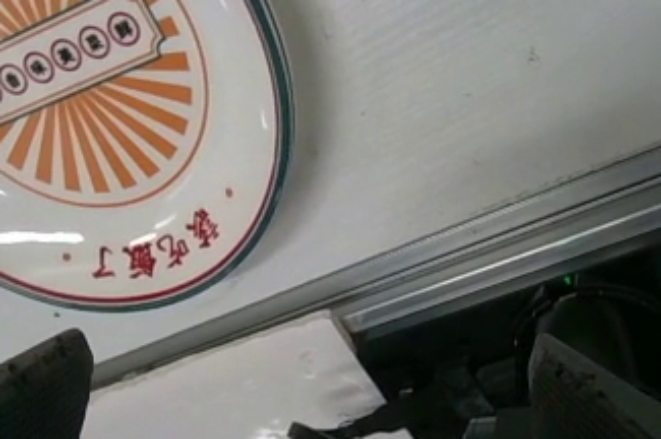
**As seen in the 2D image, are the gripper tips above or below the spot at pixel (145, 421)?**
Above

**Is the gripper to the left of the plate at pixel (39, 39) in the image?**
No

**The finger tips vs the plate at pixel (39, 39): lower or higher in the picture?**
Lower

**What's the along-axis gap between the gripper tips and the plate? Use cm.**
17.7

